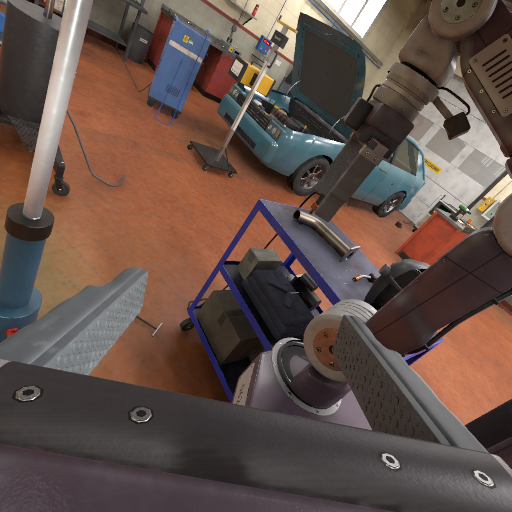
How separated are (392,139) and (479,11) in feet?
0.48

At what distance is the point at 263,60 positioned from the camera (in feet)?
22.07

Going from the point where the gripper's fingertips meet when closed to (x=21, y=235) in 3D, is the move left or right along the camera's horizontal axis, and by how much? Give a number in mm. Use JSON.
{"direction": "left", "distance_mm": 472}

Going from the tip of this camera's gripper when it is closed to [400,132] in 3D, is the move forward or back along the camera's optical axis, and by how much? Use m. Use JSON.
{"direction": "forward", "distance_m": 0.210}

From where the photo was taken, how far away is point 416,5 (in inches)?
307.12

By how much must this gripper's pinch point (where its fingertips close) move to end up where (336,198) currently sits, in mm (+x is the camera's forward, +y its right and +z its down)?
(249, 114, -108)

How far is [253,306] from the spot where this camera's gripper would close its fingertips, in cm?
127.7

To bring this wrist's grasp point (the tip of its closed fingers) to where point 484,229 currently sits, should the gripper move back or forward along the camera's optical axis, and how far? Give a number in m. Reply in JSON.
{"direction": "forward", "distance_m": 0.197}

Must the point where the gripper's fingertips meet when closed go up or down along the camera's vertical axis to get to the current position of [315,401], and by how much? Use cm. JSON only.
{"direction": "down", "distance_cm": 19.3}

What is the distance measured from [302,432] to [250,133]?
4.48m

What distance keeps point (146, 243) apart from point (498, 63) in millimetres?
2026

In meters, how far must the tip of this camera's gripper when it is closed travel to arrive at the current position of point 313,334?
0.33

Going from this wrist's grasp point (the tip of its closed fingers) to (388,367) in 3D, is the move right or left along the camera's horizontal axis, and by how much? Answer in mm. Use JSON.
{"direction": "right", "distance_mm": 61}

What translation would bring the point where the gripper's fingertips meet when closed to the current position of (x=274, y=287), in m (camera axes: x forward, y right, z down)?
(1.246, 0.089, 0.107)

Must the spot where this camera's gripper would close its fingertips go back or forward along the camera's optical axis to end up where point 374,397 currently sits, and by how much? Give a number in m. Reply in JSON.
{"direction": "back", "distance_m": 0.050}

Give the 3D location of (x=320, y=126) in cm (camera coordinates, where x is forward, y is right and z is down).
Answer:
(495.0, 98.5, -197.7)

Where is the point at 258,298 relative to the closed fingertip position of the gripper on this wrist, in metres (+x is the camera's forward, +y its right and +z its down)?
(1.247, 0.018, 0.156)

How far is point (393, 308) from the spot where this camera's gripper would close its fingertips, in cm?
31.4

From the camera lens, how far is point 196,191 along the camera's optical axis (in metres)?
3.06

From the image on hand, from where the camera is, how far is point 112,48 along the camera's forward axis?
208.88 inches
